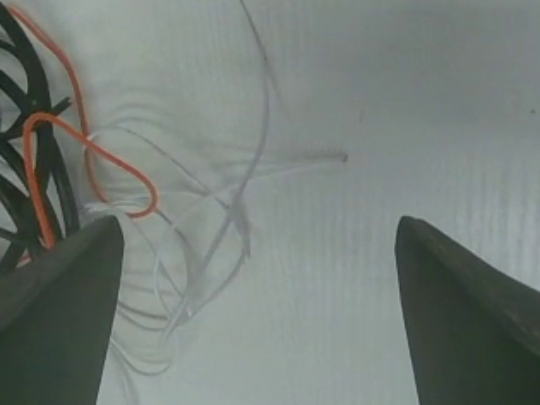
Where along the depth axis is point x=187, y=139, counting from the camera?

Somewhere near 9.7 in.

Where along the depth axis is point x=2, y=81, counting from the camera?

Somewhere near 9.6 in.

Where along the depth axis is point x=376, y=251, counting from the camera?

Somewhere near 9.1 in.

